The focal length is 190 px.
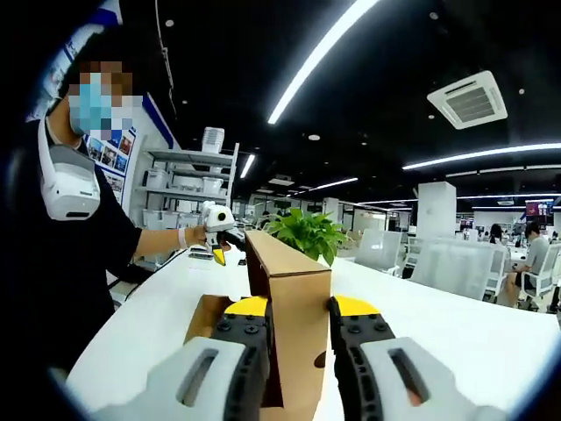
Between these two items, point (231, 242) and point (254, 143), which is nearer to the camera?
point (231, 242)

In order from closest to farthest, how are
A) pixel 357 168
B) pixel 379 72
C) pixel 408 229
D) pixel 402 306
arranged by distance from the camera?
1. pixel 402 306
2. pixel 379 72
3. pixel 357 168
4. pixel 408 229

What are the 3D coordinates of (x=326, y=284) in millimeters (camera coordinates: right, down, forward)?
(20, 43, 106)

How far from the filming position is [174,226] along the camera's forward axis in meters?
2.281

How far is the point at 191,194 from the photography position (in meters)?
2.326

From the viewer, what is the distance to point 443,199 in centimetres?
426.5

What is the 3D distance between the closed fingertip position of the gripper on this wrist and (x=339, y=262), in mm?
1221

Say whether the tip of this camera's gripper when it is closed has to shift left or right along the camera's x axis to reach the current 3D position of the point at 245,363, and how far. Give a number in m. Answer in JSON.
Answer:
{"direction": "left", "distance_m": 0.029}

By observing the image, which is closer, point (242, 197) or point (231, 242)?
point (231, 242)

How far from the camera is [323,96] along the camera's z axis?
2190mm

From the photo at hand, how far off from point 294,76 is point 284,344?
7.265ft

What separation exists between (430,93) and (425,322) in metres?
2.353

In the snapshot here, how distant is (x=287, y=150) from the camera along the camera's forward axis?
4.154m

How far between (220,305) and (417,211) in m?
6.323

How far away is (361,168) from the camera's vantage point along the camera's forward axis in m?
4.613

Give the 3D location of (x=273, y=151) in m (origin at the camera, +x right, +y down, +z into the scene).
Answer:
(-0.492, -1.514, 4.253)

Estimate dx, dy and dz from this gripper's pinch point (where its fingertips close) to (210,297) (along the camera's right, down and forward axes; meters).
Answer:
(-0.197, 0.130, 0.222)

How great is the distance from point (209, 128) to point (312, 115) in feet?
5.390

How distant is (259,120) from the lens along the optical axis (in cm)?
296.2

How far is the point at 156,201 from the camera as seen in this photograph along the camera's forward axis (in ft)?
9.568

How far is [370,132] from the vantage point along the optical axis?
288.3 cm

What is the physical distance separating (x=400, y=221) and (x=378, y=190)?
4.195ft

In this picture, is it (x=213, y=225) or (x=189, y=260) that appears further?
(x=189, y=260)

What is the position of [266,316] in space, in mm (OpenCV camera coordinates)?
(-14, 53, 85)

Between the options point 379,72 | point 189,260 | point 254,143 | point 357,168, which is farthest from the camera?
point 357,168

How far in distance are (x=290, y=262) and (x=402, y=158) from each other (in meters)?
4.385

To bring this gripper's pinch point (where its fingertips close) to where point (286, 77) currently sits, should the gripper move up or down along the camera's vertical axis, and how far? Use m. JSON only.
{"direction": "up", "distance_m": 1.744}
